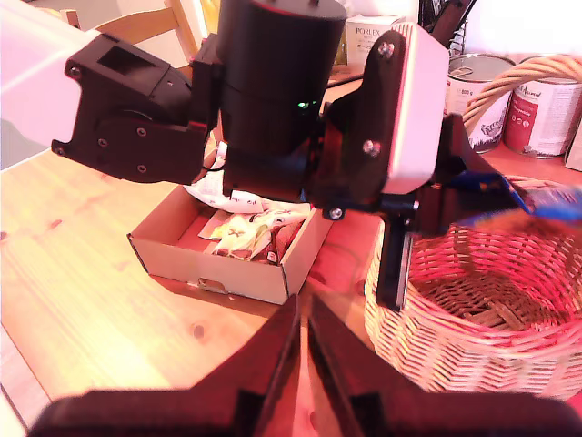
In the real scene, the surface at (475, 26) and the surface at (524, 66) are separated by 42 cm, point to point.
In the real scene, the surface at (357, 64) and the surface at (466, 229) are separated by 46 cm, point to point.
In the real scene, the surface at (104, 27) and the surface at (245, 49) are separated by 87 cm, point to point.
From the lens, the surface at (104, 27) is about 89 cm away.
